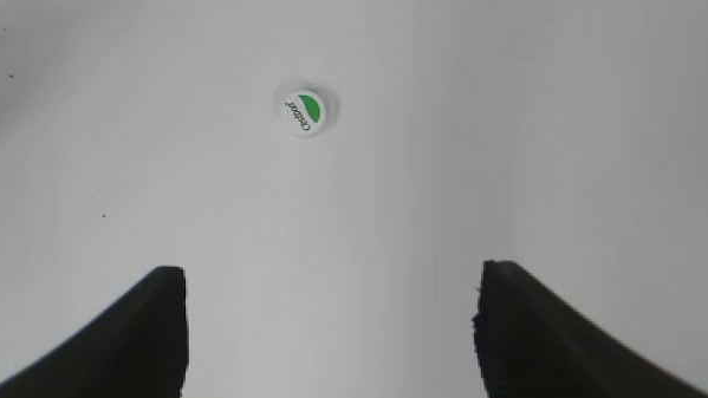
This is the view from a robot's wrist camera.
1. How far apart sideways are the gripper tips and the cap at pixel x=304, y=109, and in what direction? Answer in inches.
Approximately 0.6 inches to the left.
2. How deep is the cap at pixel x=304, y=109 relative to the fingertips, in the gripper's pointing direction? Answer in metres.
0.260 metres.
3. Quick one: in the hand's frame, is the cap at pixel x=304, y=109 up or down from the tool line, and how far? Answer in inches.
It's 1.4 inches down.
